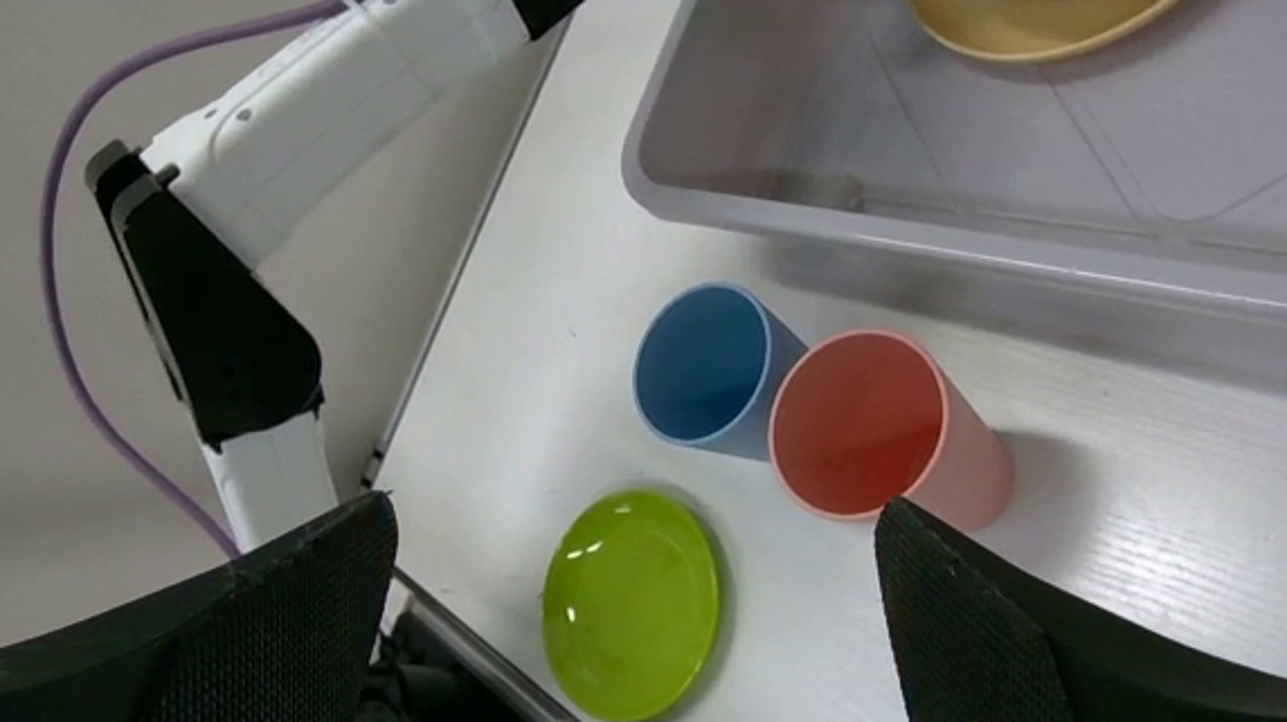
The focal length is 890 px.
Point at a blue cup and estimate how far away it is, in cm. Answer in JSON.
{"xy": [716, 354], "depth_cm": 50.0}
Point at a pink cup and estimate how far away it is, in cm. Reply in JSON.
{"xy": [869, 426], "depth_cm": 45.4}
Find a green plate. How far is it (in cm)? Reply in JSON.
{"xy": [631, 597], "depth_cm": 59.4}
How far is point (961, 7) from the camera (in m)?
0.539
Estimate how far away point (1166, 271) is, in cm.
33.7
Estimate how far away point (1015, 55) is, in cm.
50.0
